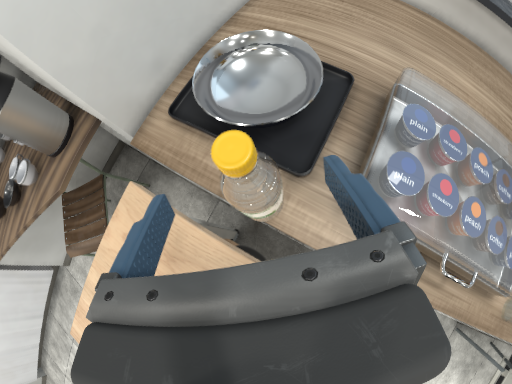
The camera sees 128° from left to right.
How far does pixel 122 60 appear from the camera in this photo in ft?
1.014

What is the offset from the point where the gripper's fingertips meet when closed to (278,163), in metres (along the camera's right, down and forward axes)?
(0.045, -0.043, 0.216)

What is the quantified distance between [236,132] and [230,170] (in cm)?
2.8

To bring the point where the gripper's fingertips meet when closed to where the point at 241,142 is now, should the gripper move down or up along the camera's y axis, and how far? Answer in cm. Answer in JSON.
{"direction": "up", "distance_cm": 3.1}

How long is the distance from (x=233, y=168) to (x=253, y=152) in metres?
0.018

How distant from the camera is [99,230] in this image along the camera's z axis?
89.8 cm

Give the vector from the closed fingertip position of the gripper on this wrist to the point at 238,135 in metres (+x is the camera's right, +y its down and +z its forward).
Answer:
(-0.004, -0.036, 0.003)

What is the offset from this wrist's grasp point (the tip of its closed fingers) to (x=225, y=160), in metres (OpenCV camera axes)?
(-0.012, -0.018, 0.000)

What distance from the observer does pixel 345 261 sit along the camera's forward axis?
60 millimetres

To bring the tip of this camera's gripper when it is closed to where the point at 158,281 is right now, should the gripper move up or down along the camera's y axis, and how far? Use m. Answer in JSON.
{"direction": "down", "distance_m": 0.034}

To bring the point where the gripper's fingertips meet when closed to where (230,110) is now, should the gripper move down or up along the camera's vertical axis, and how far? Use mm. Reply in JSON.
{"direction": "up", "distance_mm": 141}

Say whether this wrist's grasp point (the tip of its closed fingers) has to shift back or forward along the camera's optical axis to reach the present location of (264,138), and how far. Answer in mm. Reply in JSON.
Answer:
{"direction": "forward", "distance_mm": 230}

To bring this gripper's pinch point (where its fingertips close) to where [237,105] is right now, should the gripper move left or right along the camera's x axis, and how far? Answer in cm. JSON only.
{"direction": "left", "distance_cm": 2.6}

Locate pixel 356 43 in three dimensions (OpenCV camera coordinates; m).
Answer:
(0.231, -0.341, 0.414)

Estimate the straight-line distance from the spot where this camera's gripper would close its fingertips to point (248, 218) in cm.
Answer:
112.9

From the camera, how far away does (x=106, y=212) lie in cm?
92.0

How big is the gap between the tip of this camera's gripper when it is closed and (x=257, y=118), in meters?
0.255

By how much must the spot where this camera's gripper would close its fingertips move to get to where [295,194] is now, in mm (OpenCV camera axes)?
(71, 7, 206)

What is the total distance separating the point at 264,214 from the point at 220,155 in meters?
0.128

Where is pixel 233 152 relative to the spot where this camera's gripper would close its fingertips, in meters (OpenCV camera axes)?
(-0.007, -0.024, 0.000)
